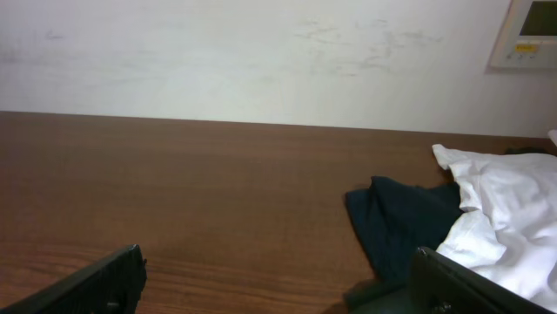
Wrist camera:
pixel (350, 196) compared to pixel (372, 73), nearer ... pixel (350, 196)
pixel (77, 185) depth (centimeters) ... 42.1
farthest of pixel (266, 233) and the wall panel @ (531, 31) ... wall panel @ (531, 31)
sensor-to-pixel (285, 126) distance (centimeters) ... 62.5
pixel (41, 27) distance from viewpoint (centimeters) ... 57.8
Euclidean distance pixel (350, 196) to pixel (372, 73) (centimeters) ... 29.9
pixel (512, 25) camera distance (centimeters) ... 50.4
